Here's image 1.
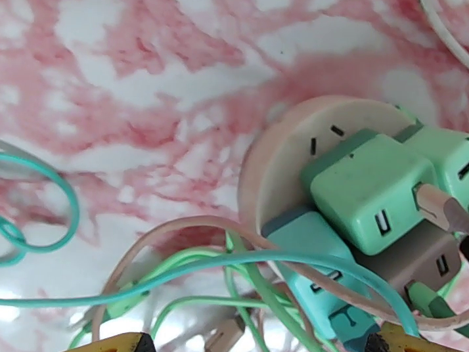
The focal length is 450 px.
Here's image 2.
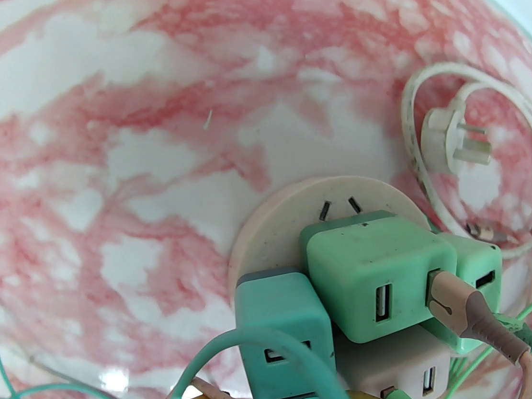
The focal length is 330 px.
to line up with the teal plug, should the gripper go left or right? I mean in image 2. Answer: right
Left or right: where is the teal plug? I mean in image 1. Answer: right
